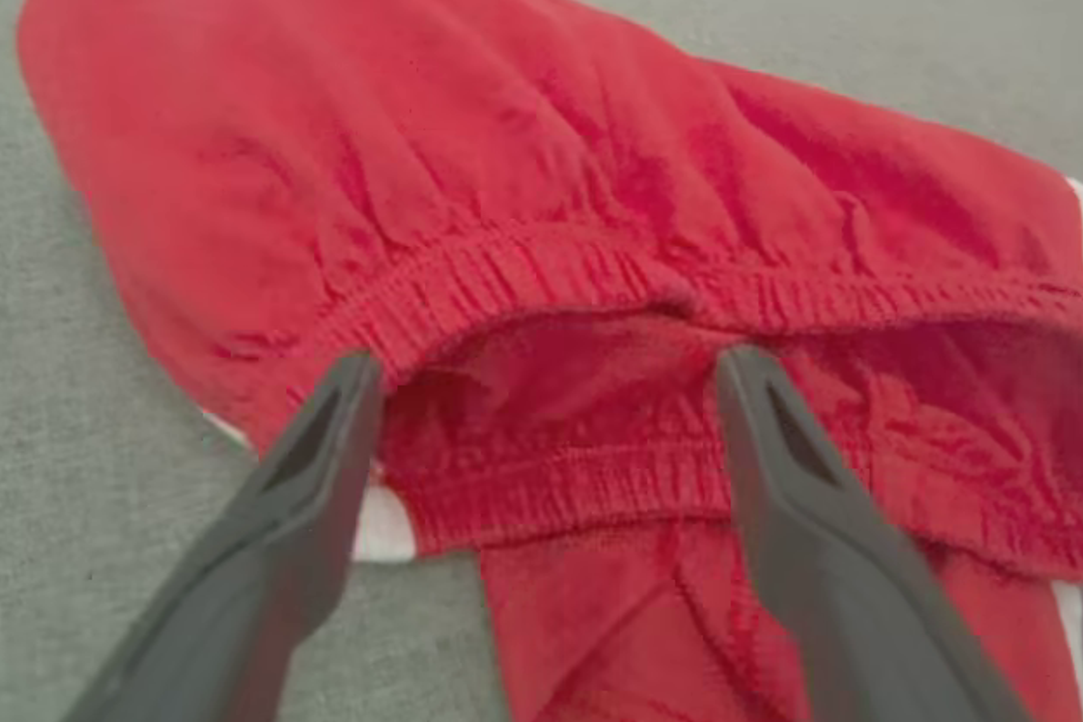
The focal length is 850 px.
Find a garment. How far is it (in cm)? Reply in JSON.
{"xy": [538, 162], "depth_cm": 15.6}
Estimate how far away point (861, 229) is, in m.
0.173
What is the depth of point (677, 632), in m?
0.159
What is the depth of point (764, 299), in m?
0.160
